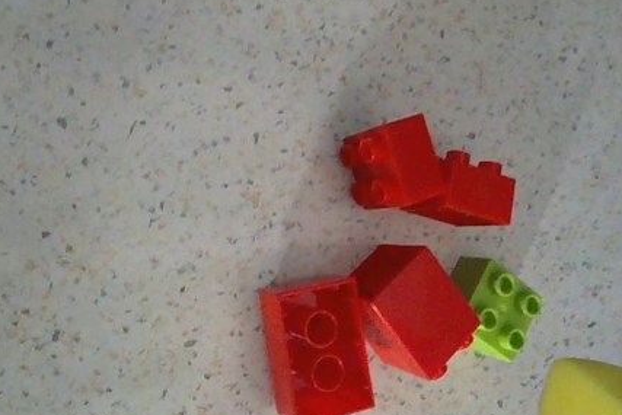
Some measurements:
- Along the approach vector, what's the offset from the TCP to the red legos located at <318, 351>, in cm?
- It's 8.8 cm.
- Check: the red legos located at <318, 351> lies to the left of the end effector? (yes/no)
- No.
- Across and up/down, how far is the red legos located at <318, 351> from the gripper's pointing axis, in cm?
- It's 2.1 cm to the right and 7.7 cm down.
